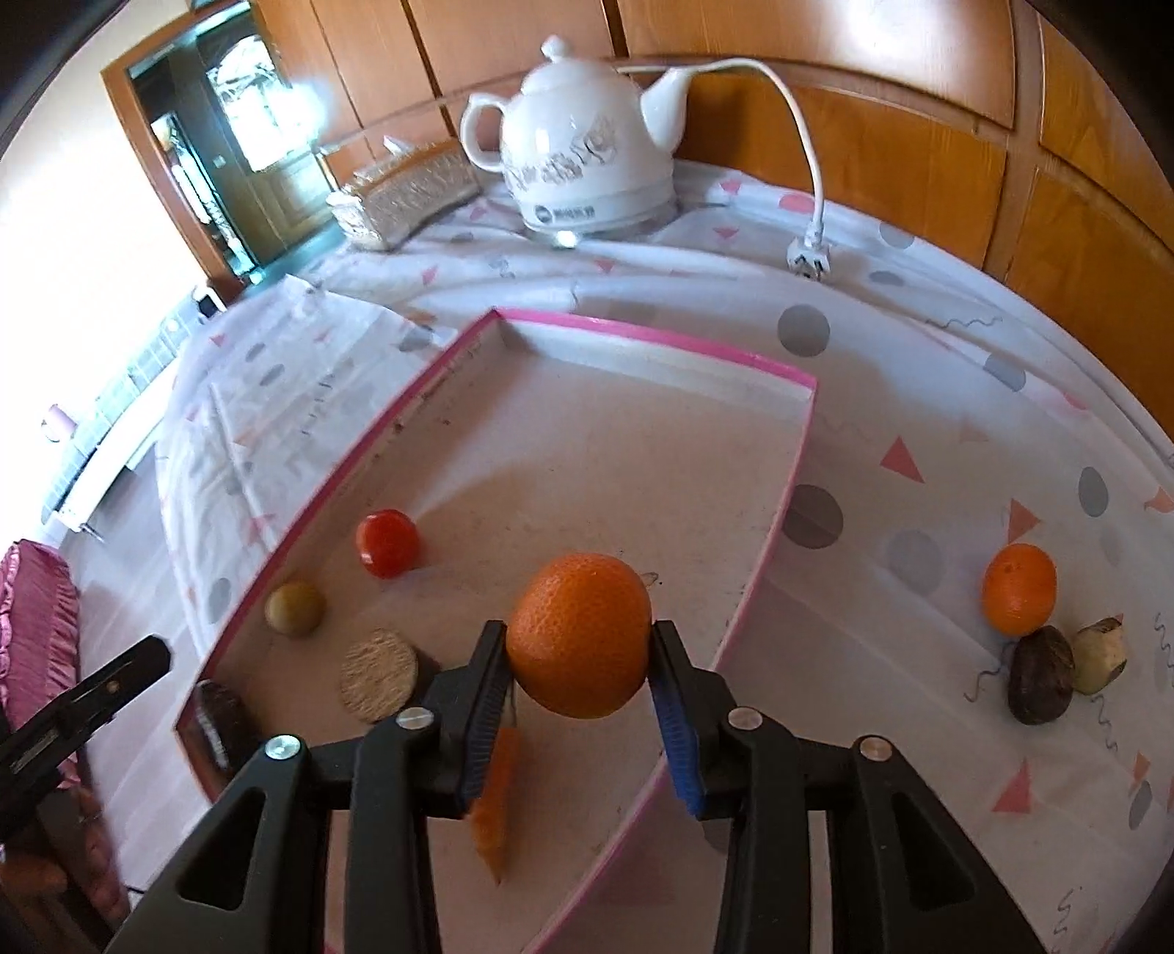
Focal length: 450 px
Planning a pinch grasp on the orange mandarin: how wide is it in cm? The breadth of the orange mandarin is about 3.3 centimeters.
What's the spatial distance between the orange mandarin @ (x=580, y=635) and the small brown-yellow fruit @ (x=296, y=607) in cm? A string stretched from the orange mandarin to the small brown-yellow fruit would measure 15.0 centimeters.
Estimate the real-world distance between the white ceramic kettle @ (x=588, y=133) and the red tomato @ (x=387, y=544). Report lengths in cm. A straight line from the white ceramic kettle to the red tomato would be 32.5 centimeters long.
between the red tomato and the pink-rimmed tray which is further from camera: In this photo, of the red tomato and the pink-rimmed tray, the more distant one is the pink-rimmed tray.
